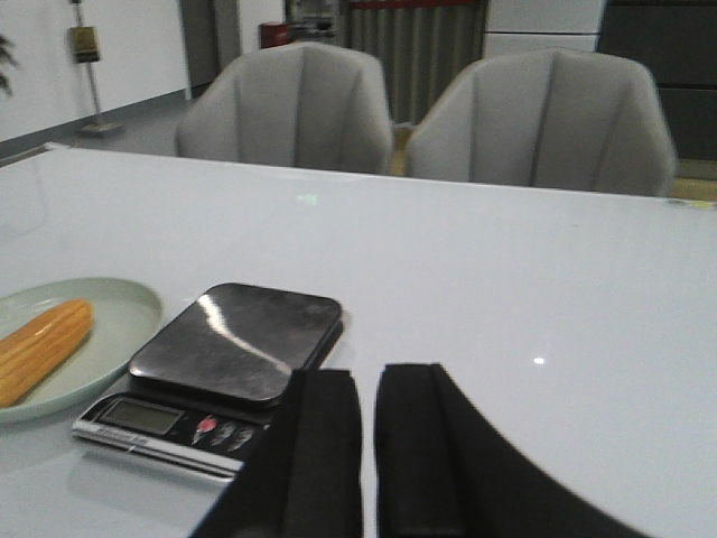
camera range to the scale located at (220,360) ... 42.7 centimetres
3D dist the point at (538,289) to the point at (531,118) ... 63.1 centimetres
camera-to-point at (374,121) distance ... 111.6 centimetres
